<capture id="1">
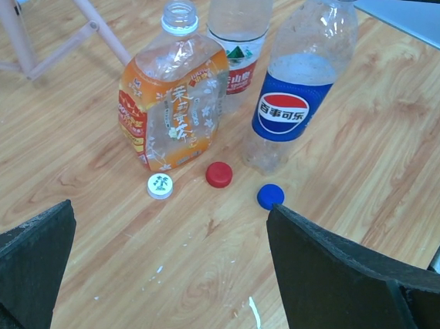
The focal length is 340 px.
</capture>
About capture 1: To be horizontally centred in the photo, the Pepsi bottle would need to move left.
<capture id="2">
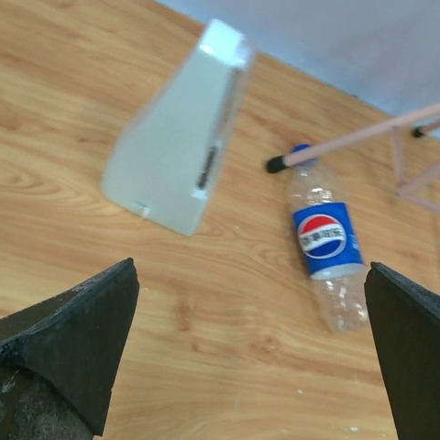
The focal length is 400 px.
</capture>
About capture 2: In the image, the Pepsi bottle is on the right.
